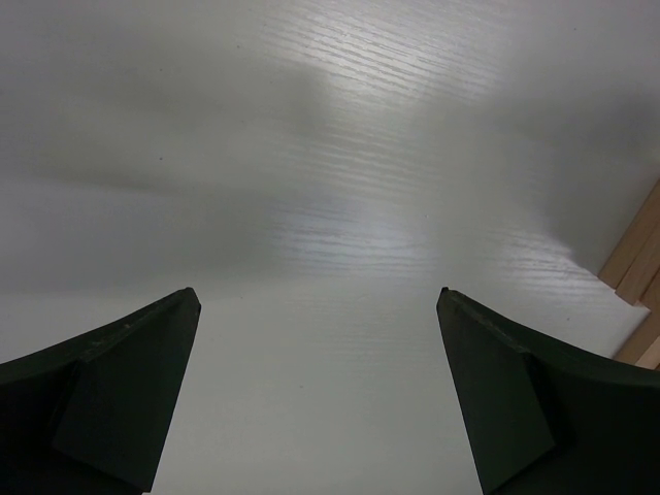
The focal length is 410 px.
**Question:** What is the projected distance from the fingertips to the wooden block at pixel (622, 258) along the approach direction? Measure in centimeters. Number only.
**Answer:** 7.2

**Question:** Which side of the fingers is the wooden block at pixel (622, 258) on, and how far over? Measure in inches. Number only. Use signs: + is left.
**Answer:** -7.4

